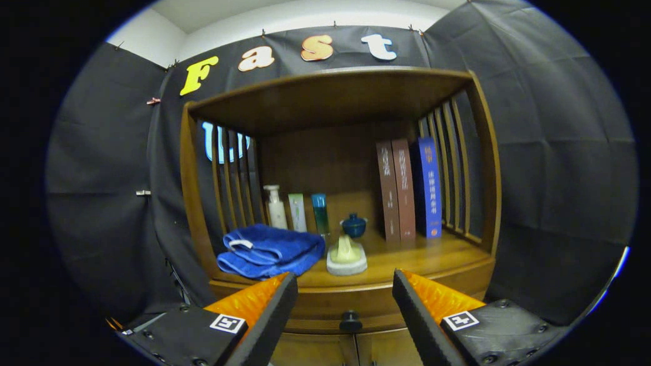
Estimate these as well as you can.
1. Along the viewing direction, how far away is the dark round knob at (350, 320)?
10.0 inches.
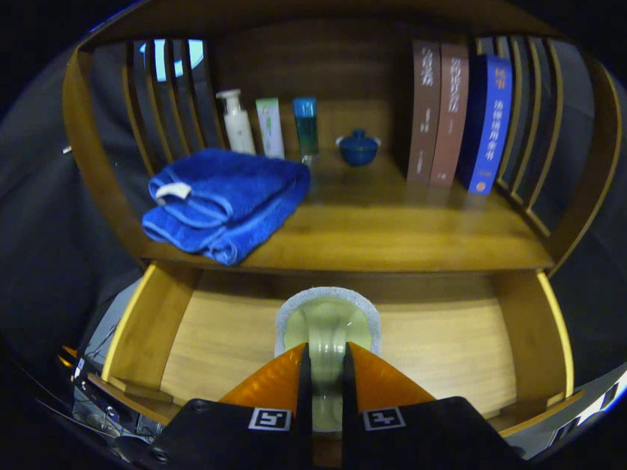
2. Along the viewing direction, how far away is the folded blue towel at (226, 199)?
9.5 inches.
